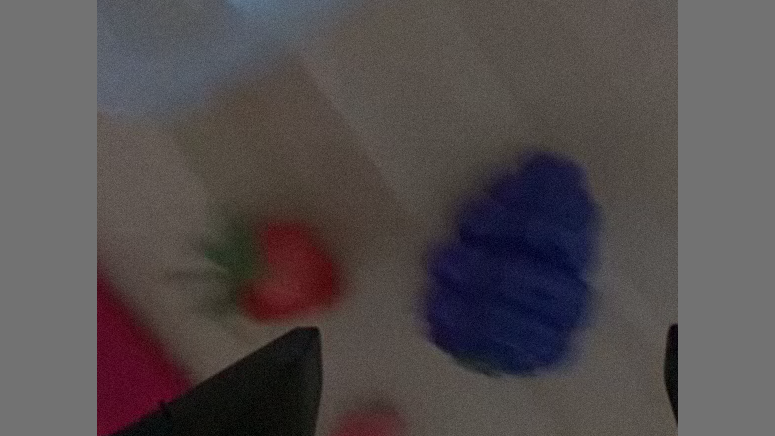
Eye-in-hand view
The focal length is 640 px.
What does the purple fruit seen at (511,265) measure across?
Best guess: 4.7cm.
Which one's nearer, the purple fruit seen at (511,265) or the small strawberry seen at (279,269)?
The purple fruit is in front.
